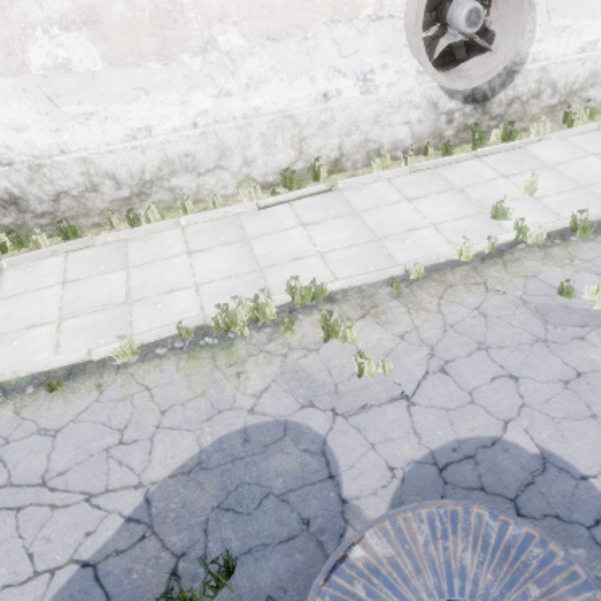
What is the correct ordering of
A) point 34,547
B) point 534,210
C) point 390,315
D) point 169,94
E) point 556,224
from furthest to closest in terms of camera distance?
1. point 169,94
2. point 534,210
3. point 556,224
4. point 390,315
5. point 34,547

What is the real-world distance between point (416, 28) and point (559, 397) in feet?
21.8

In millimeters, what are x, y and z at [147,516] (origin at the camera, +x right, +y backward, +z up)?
(-1487, -5041, -2137)

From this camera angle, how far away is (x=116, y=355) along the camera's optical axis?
709 centimetres

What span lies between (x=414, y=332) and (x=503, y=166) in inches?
207

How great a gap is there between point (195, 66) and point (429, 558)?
27.5ft

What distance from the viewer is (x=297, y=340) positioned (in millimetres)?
6820

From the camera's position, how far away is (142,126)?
9.37 meters

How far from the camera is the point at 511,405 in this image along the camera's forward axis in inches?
215

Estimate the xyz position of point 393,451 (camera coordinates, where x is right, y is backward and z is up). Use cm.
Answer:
(99, -520, -160)

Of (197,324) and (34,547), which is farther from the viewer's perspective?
(197,324)

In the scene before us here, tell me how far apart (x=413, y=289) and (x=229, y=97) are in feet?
15.8

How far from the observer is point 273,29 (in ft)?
29.7

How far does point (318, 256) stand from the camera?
27.4 ft

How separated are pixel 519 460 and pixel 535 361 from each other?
152 cm

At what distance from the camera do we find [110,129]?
9.28m

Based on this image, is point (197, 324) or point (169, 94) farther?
point (169, 94)

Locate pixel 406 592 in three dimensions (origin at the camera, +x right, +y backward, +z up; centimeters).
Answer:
(73, -327, -198)

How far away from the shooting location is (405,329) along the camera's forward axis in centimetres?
670

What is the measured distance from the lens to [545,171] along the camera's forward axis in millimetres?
9736

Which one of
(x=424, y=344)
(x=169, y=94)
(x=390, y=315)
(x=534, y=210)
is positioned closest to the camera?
(x=424, y=344)

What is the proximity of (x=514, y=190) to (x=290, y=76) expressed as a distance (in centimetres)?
445

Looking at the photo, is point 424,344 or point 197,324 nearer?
point 424,344
